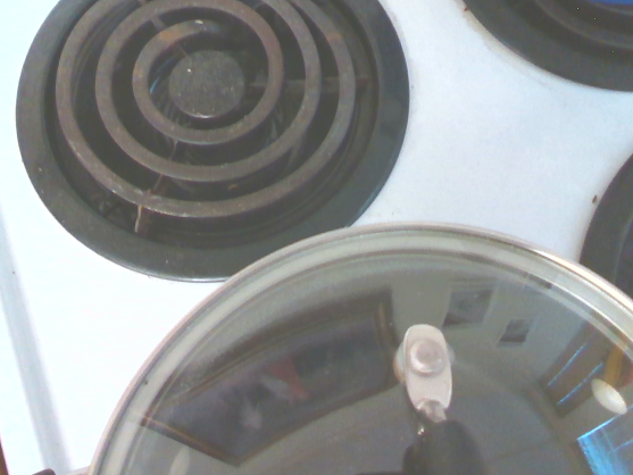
camera to the empty coil burner at (210, 106) distance pls
314 millimetres

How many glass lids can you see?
One

What is the depth value of point (51, 113)?
318 millimetres

Is distance camera to point (30, 455) smaller than 180 millimetres?
no

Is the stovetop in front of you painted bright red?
No, the stovetop is white.

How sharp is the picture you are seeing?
Slightly soft and grainy

Tell me how far it is between the empty coil burner at (210, 106) and point (178, 115).
15 millimetres

